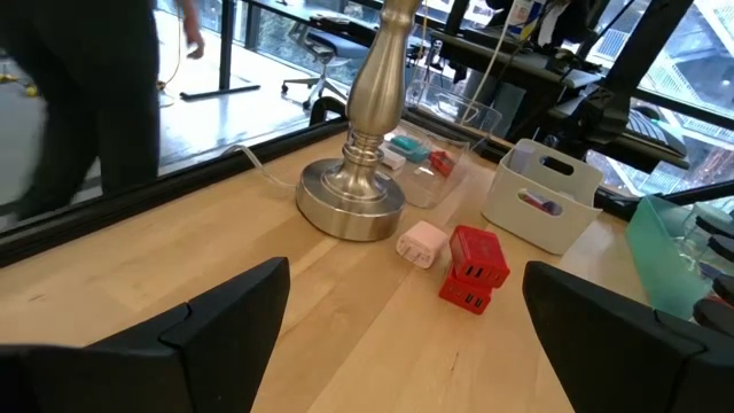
Q1. Suppose the gripper slides to the right. Is it moving away from the pink charger?
Options: Yes | No
A1. No

Q2. Which horizontal way, in image terms, does the red block at (483, 270) need to be moved to align with the gripper?
Options: left | right
A2. left

